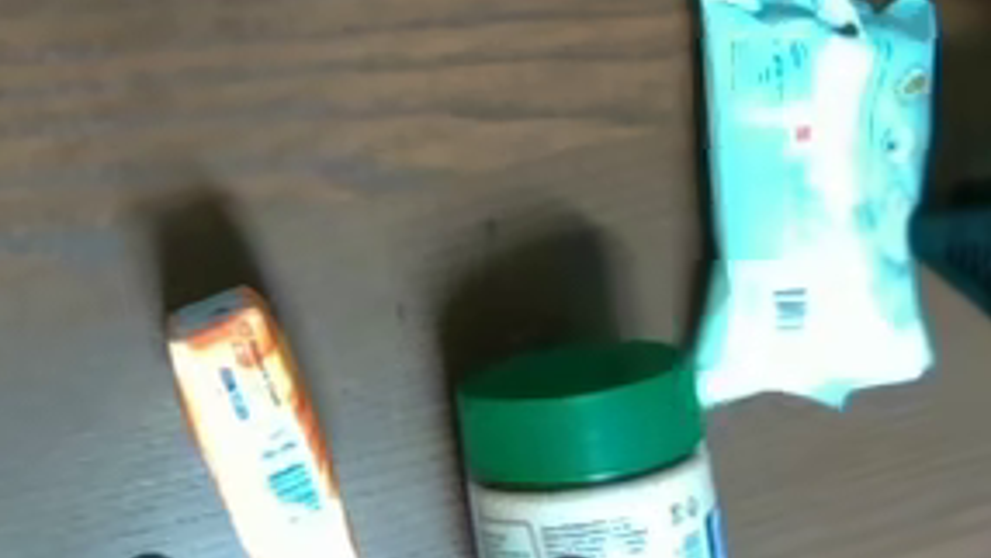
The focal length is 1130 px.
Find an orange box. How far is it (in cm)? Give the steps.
Pixel: (261, 445)
Endpoints: (209, 469), (317, 425)
Span in pixels = sqrt((317 - 209)**2 + (469 - 425)**2) = 117 px
True span ~ 2.9 cm
Distance from the camera = focal length * true span / span in pixels = 1130 * 2.9 / 117 = 28.0 cm
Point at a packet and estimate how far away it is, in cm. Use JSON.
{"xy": [809, 185], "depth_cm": 34.5}
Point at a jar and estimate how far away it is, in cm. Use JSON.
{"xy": [601, 504], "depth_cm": 28.4}
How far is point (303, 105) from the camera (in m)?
0.330
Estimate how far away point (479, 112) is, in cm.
34.2
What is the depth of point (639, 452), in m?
0.287
